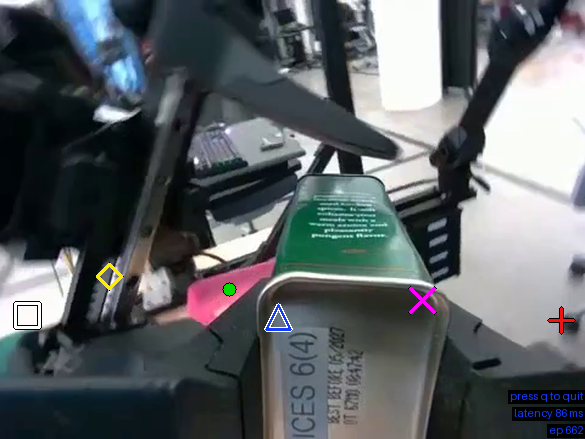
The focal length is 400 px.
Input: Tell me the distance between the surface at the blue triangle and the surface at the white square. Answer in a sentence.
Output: The estimated distance from the surface at the white square to the surface at the blue triangle is 2.96 m.
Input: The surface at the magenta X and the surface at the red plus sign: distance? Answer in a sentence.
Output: Going straight from the surface at the magenta X to the surface at the red plus sign covers 1.90 m.
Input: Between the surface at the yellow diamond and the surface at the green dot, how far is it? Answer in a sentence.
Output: From the surface at the green dot to the surface at the yellow diamond it is 0.53 m.
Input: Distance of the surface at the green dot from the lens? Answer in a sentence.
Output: Measured from the camera, the surface at the green dot is 0.68 m away.
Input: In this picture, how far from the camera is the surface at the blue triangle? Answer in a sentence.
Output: The surface at the blue triangle is at a depth of 0.07 m.
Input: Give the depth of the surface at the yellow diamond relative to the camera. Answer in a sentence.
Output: The distance from the camera to the surface at the yellow diamond is 0.16 m.
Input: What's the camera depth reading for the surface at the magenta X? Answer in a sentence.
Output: The camera depth at the surface at the magenta X is 0.06 m.
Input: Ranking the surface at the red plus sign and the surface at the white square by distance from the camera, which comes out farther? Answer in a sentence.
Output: In terms of distance to the camera, between the surface at the red plus sign and the surface at the white square the larger belongs to the surface at the white square.
